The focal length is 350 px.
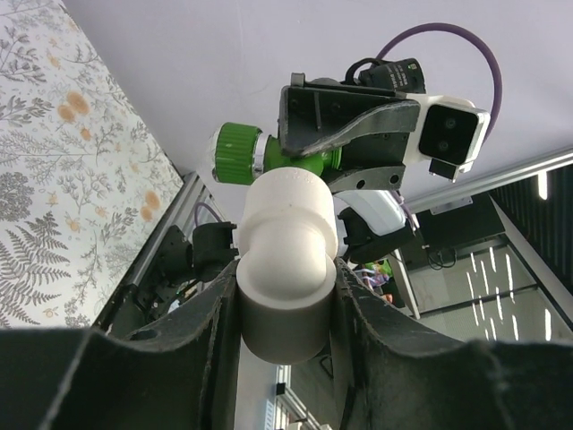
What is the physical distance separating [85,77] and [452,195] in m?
0.839

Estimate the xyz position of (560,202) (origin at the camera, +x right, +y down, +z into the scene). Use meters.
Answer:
(2.605, -0.135, 3.370)

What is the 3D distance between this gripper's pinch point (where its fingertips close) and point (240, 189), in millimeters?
776

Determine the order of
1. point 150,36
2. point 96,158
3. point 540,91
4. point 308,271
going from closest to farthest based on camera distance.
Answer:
point 308,271
point 96,158
point 150,36
point 540,91

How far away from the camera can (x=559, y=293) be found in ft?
12.343

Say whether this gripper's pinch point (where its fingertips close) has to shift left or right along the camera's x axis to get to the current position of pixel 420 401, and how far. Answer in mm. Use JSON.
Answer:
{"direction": "right", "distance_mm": 21}

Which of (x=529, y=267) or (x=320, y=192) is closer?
(x=320, y=192)

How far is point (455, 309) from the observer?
4356 mm

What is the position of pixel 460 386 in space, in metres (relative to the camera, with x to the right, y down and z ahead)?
(0.019, 0.019, 0.039)

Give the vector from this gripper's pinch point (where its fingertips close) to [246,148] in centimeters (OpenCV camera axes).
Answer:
(-2.5, -5.9, 5.7)

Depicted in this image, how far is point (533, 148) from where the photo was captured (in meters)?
0.811

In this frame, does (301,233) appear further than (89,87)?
No

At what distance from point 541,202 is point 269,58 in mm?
3968

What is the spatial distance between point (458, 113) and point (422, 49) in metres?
0.516

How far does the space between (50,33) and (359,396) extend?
0.712 m

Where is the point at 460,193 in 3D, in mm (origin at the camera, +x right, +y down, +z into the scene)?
(426, -58, 881)

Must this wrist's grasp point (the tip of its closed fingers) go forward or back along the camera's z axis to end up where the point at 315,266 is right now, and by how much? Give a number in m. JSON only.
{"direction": "back", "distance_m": 0.038}

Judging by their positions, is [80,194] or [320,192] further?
[80,194]

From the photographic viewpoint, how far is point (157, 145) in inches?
29.37

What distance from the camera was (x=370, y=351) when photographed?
66mm

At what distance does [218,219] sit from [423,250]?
584mm

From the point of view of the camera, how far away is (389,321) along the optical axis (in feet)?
0.259

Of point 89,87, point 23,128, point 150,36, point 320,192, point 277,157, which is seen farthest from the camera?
point 150,36

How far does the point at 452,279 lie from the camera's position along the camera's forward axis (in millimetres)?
4495

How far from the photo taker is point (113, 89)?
664mm

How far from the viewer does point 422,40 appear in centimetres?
68.6

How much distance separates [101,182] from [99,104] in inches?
6.17
